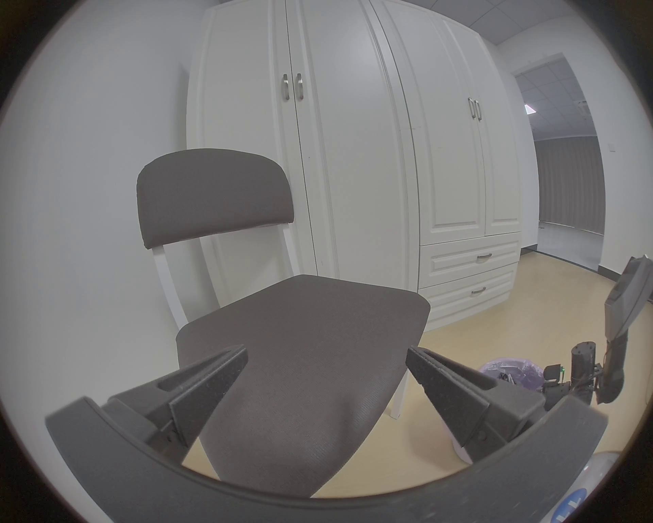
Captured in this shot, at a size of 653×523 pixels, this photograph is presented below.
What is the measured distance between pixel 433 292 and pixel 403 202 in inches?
16.18

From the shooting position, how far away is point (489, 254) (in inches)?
26.66

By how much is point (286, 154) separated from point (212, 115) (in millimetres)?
314

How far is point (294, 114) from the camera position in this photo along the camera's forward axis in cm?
46.1

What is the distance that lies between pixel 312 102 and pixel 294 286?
58.1 cm

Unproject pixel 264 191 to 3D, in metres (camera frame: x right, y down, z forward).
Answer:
(-0.163, -0.185, 0.430)

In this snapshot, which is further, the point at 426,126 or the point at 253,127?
the point at 426,126

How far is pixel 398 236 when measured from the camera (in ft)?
2.008

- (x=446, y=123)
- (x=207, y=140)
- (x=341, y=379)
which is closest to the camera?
(x=341, y=379)

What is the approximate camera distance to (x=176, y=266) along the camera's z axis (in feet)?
2.061

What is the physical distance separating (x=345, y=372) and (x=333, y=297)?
0.603 feet

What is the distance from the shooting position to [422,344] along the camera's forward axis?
708mm

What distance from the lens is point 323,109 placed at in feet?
1.525

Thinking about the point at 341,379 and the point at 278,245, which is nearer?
the point at 341,379

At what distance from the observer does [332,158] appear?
1.694 feet

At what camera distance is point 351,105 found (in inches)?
18.37

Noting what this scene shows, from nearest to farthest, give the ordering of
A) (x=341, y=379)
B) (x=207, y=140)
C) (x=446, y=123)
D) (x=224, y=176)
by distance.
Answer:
(x=341, y=379) → (x=224, y=176) → (x=207, y=140) → (x=446, y=123)

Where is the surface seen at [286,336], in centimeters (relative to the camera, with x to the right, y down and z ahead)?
(-5.8, 11.1, 24.7)

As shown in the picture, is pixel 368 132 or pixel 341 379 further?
pixel 368 132

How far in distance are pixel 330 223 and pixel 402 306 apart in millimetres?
375

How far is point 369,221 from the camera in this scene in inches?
23.08

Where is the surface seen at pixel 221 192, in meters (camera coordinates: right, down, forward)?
(-0.236, -0.157, 0.348)

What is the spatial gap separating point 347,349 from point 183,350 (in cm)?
26.7
